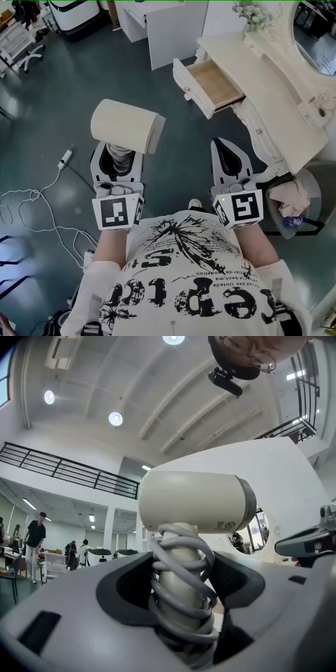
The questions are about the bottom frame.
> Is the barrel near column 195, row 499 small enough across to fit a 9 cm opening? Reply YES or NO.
YES.
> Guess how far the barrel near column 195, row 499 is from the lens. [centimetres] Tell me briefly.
The distance from the camera to the barrel near column 195, row 499 is 7.8 cm.
